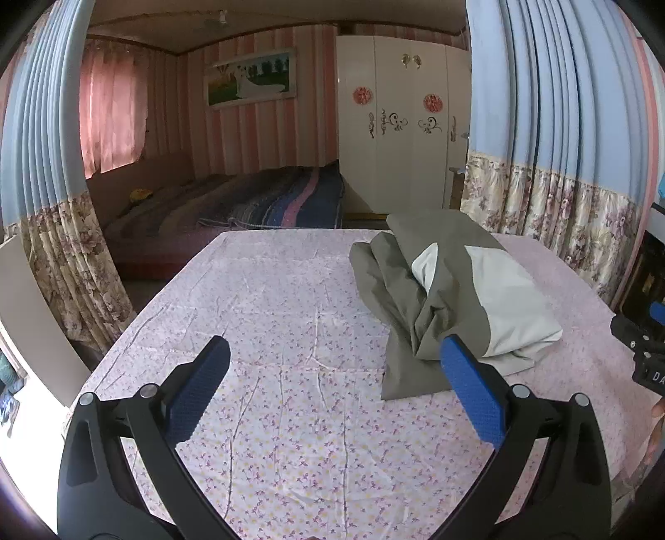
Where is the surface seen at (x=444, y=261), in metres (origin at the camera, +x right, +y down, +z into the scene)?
(0.159, -0.007, 0.340)

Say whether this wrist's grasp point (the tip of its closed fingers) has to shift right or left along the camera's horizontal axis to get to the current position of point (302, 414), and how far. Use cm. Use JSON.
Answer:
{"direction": "left", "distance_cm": 3.2}

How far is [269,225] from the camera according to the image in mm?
1483

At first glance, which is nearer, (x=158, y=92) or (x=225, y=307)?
(x=225, y=307)

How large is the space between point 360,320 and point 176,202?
220.4cm

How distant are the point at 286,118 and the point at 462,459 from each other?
349.8cm

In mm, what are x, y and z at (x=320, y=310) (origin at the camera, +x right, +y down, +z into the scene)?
(-19, 72, 413)

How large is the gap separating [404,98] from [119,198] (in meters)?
3.132

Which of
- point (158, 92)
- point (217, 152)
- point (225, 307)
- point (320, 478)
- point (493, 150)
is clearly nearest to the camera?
point (320, 478)

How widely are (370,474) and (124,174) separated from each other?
3.067 metres

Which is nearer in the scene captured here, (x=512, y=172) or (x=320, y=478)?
(x=320, y=478)

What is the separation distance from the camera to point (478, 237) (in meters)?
0.403

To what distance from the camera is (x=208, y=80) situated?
253.7cm

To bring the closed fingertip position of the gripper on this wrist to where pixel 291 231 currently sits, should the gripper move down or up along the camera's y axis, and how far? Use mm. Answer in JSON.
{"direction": "up", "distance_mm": 132}

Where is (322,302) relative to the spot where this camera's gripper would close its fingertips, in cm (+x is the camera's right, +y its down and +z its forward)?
(-1.7, 2.6, 29.9)

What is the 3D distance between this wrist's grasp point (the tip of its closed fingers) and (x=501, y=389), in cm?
8.7

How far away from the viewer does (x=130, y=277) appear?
1.778 meters

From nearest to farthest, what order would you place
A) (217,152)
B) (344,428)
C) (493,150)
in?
1. (344,428)
2. (493,150)
3. (217,152)

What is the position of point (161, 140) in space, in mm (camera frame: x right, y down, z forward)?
(-2240, -1646, 2502)

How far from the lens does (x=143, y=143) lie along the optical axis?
7.043 feet

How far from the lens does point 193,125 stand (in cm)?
287.3

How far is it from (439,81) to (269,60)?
2.111 meters

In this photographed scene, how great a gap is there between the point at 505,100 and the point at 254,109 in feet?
10.520

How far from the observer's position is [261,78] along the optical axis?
8.456 feet

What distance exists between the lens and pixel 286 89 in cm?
266.9

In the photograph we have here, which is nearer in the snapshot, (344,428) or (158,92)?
(344,428)

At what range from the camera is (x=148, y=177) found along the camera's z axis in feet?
7.568
